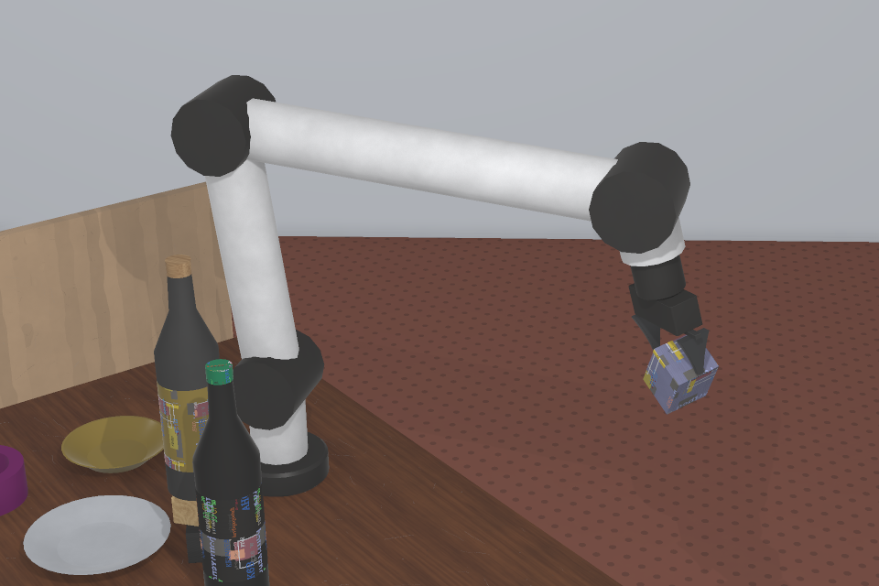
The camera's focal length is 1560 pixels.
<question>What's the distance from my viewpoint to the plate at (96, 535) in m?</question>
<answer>The distance from the camera to the plate at (96, 535) comes out to 1.95 metres.</answer>
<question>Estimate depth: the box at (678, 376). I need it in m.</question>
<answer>The camera sees the box at (678, 376) at a depth of 1.81 metres.</answer>
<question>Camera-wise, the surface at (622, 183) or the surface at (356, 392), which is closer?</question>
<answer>Between the surface at (356, 392) and the surface at (622, 183), the nearer to the camera turns out to be the surface at (622, 183).</answer>
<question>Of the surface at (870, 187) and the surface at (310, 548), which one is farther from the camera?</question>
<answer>Comparing the surface at (310, 548) with the surface at (870, 187), the object at greater depth is the surface at (870, 187).</answer>
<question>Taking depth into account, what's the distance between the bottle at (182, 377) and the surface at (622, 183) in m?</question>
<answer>Measured point to point, the bottle at (182, 377) and the surface at (622, 183) are 0.56 metres apart.</answer>
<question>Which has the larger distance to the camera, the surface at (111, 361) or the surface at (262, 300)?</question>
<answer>Given the surface at (111, 361) and the surface at (262, 300), the farther one from the lens is the surface at (111, 361).</answer>
